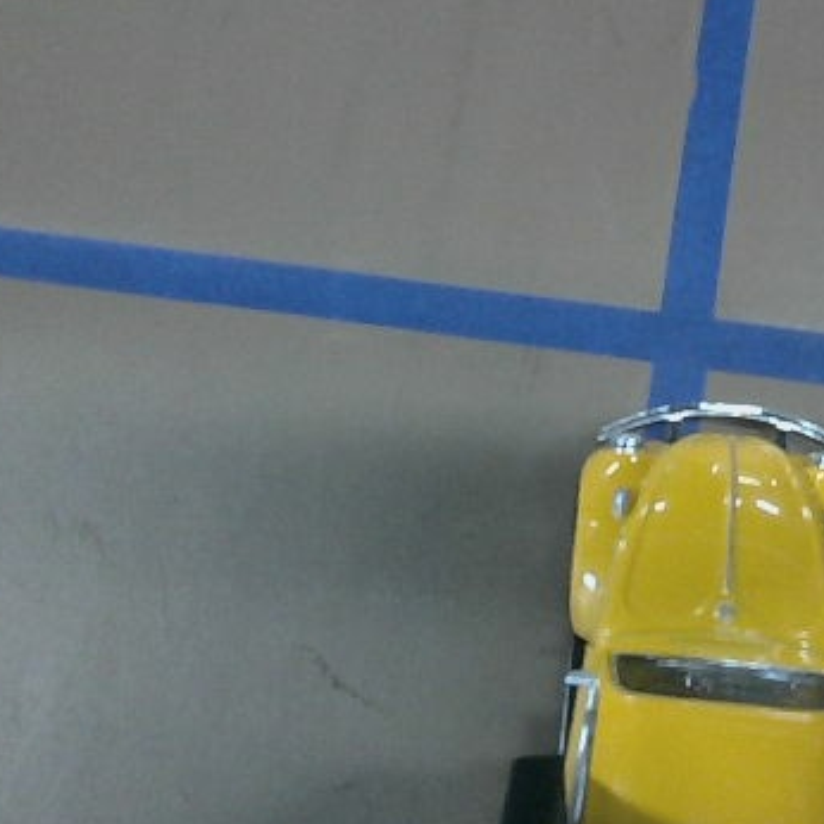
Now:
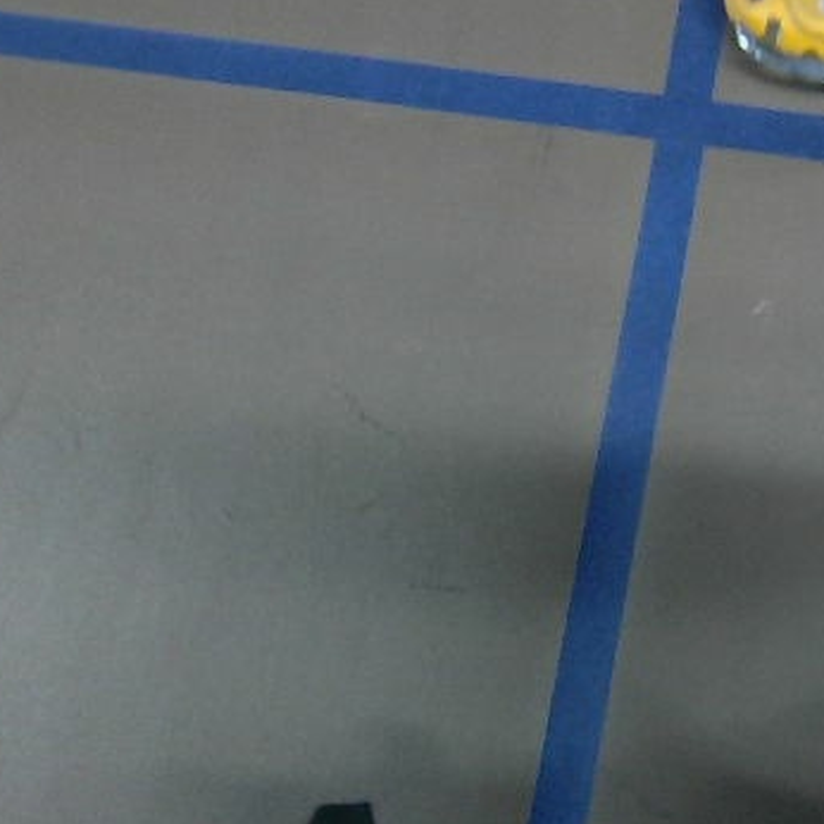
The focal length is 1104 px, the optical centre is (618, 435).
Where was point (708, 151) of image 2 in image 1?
[711, 374]
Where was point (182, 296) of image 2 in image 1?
[129, 546]
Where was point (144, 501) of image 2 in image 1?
[88, 788]
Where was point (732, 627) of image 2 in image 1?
out of view
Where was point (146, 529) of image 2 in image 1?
[90, 822]
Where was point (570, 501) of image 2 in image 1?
hidden
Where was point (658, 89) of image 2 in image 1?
[655, 305]
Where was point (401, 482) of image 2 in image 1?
[379, 762]
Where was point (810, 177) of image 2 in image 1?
out of view
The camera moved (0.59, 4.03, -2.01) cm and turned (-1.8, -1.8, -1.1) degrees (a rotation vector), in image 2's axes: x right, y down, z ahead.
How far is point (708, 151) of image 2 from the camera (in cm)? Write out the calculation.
Same point in image 1: (711, 374)
Lens distortion: small
Without the rotation = (711, 374) rotated by (1.8, 1.8, 1.1) degrees = (748, 341)
Shift in y = 341 - 151 = 190 px
Pixels from centre = 341 - 435 = -94 px
Depth = (focal length * move down - pixels from centre * move ahead) / shift = (1104 * 4.03 - (-94) * (-2.01)) / 190 = (4449.12 - 188.94) / 190 = 4260.18 / 190 = 22.4 cm
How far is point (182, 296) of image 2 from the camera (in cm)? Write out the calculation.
Same point in image 1: (129, 546)
Lens distortion: small
Without the rotation = (129, 546) rotated by (1.8, 1.8, 1.1) degrees = (169, 501)
Shift in y = 501 - 296 = 205 px
Pixels from centre = 501 - 435 = 66 px
Depth = (focal length * move down - pixels from centre * move ahead) / shift = (1104 * 4.03 - 66 * (-2.01)) / 205 = (4449.12 - (-132.66)) / 205 = 4581.78 / 205 = 22.4 cm
